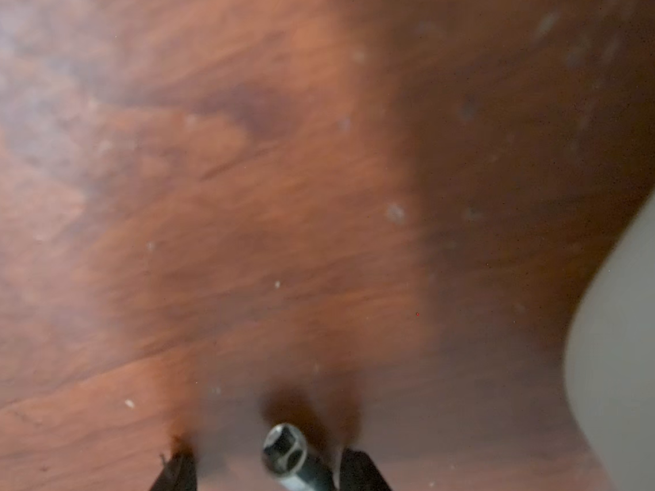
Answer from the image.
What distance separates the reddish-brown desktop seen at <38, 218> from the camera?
4.9 centimetres
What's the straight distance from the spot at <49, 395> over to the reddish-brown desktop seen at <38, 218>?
3.9 centimetres
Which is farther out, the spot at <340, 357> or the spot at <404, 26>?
The spot at <340, 357>
